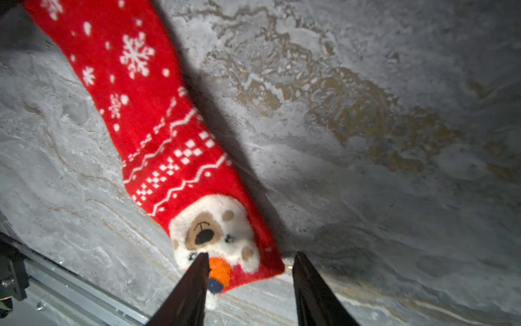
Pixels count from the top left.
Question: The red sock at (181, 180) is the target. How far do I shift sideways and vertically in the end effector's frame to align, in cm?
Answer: 4.5cm to the left; 2.8cm up

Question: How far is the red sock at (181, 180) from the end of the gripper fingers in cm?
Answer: ~6.1cm

